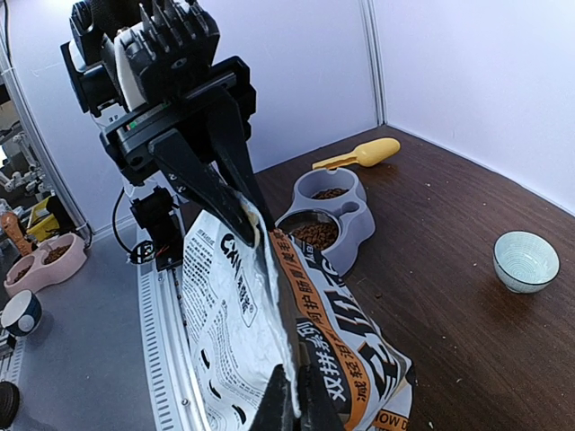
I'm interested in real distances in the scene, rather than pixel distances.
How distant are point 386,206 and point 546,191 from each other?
394mm

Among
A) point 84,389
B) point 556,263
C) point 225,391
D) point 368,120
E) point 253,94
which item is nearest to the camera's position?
point 225,391

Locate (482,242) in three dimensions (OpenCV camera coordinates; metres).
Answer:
(0.338, 0.052, 0.470)

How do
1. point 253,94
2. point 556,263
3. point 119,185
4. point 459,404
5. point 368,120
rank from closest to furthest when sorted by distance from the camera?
1. point 253,94
2. point 459,404
3. point 556,263
4. point 119,185
5. point 368,120

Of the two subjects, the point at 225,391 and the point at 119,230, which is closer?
the point at 225,391

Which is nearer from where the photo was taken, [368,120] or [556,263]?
[556,263]

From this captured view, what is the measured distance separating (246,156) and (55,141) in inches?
29.43

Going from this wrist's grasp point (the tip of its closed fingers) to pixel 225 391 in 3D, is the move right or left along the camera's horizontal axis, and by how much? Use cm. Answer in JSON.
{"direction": "left", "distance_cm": 4.6}

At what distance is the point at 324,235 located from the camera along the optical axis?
0.521 meters

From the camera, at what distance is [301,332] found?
0.134m

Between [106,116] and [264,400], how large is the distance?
50.6 cm

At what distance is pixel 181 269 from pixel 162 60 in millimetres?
538

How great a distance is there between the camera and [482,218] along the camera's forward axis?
0.518 metres

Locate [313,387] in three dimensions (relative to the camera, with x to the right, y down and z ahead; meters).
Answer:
(0.006, 0.048, 0.075)

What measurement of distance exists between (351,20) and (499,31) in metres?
0.470

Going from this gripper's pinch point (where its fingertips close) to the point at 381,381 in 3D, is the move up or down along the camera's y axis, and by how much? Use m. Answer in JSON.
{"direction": "down", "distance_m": 0.037}

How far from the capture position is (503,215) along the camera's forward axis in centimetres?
51.0

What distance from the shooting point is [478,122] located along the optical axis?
2.124ft

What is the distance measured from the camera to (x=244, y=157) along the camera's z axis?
6.67 inches

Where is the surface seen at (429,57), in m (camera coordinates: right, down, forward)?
(0.376, -0.425, 0.701)

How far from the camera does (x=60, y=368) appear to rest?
1.314ft

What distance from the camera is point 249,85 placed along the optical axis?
0.194 metres

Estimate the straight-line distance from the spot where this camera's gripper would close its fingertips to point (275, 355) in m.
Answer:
0.048

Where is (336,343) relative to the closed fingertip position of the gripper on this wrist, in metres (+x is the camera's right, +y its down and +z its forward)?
(0.021, 0.012, 0.054)

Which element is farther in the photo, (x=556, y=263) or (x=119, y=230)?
(x=119, y=230)

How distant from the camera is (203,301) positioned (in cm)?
23.7

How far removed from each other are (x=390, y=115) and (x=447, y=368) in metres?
0.844
